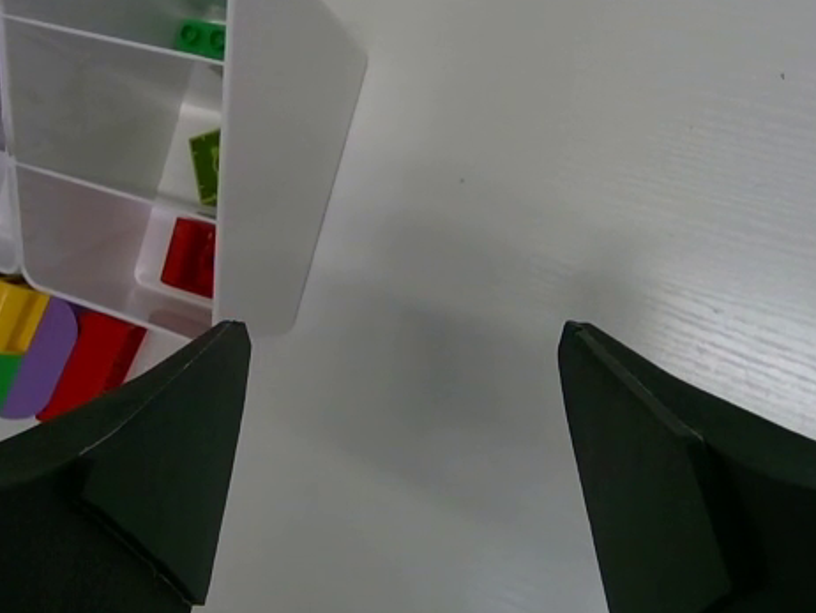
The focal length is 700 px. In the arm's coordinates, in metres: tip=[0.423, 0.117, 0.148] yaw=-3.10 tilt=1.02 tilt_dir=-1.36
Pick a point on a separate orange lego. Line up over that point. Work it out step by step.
Separate orange lego: at (4, 325)
Spot straight below the gripper: (503, 335)
Error right in the image ≈ -0.215 m
Error up in the image ≈ 0.005 m
Image right, in the arm's axes = (cos(yaw), sin(yaw)) = (cos(-3.10), sin(-3.10)) = (-0.999, -0.042)
Image up, in the arm's axes = (-sin(yaw), cos(yaw)) = (0.042, -0.999)
Move = error right × image right + error up × image up = -0.215 × (-0.999, -0.042) + 0.005 × (0.042, -0.999) = (0.215, 0.004) m
Goal = tip + move = (0.423, 0.117) + (0.215, 0.004) = (0.638, 0.121) m
Distance to move = √(0.215² + 0.004²) = 0.215 m
Lined up before moving (within 0.02 m)? 0.215 ≥ 0.02, so no
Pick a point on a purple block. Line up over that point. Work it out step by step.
Purple block: at (55, 338)
Spot straight below the gripper: (503, 335)
Error right in the image ≈ -0.199 m
Error up in the image ≈ -0.001 m
Image right, in the arm's axes = (cos(yaw), sin(yaw)) = (cos(-3.10), sin(-3.10)) = (-0.999, -0.042)
Image up, in the arm's axes = (-sin(yaw), cos(yaw)) = (0.042, -0.999)
Move = error right × image right + error up × image up = -0.199 × (-0.999, -0.042) + (-0.001) × (0.042, -0.999) = (0.199, 0.009) m
Goal = tip + move = (0.423, 0.117) + (0.199, 0.009) = (0.622, 0.126) m
Distance to move = √(0.199² + 0.009²) = 0.199 m
Lined up before moving (within 0.02 m)? 0.199 ≥ 0.02, so no
